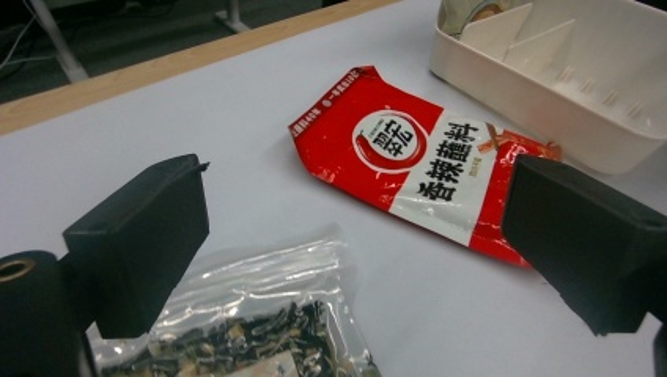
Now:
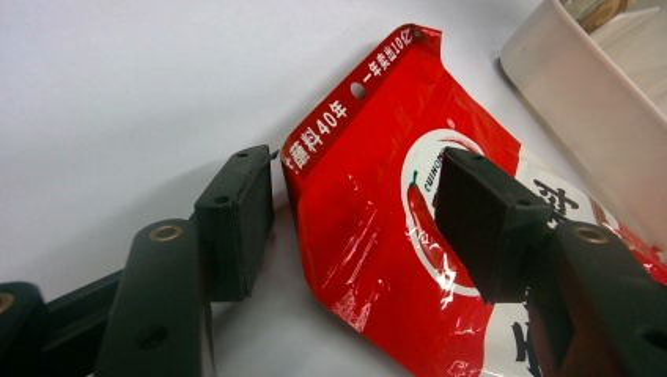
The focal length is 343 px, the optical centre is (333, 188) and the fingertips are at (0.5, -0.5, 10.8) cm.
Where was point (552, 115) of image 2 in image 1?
[468, 88]
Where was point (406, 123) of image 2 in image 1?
[357, 111]
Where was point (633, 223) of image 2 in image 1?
[534, 133]
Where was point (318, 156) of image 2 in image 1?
[307, 129]
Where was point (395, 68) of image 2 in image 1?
[349, 89]
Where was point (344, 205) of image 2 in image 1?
[321, 145]
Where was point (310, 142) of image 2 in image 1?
[303, 124]
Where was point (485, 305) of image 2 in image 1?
[402, 177]
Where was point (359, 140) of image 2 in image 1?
[328, 121]
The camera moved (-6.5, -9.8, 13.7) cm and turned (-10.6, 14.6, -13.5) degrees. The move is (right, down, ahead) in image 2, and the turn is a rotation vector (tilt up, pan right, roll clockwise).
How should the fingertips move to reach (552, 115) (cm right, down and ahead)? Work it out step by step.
In image 1: (468, 88)
Lens distortion: small
Corrected for the turn = (468, 88) rotated by (10.6, -14.6, 13.5) degrees = (406, 50)
Parallax in x = 406 - 552 = -146 px
Pixels from centre = 406 - 333 = 73 px
Depth = (focal length * move right - pixels from centre * move ahead) / parallax = (343 * (-6.5) - 73 * 13.7) / (-146) = (-2229.5 - 1000.1) / (-146) = -3229.6 / (-146) = 22.1 cm
Right of the camera ≈ 14.3 cm
Down from the camera ≈ -4.8 cm
Offset = (right, down, depth) - fingertips = (14.3, -4.8, 22.1) - (0.5, -0.5, 10.8) = (13.8, -4.3, 11.3) cm
Would closing now pinch that exact spot? no
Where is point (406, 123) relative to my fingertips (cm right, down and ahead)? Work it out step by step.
In image 1: (357, 111)
Lens distortion: small
Corrected for the turn = (357, 111) rotated by (10.6, -14.6, 13.5) degrees = (295, 38)
Parallax in x = 295 - 406 = -111 px
Pixels from centre = 295 - 333 = -38 px
Depth = (focal length * move right - pixels from centre * move ahead) / parallax = (343 * (-6.5) - (-38) * 13.7) / (-111) = (-2229.5 - (-520.6)) / (-111) = -1708.9 / (-111) = 15.4 cm
Right of the camera = (x - centre x) * depth / focal length = (406 - 333) * 15.4 / 343 = 3.3 cm
Down from the camera = (y - centre y) * depth / focal length = (123 - 188) * 15.4 / 343 = -2.9 cm
Offset = (right, down, depth) - fingertips = (3.3, -2.9, 15.4) - (0.5, -0.5, 10.8) = (2.8, -2.4, 4.6) cm
Would closing now pinch that exact spot? no
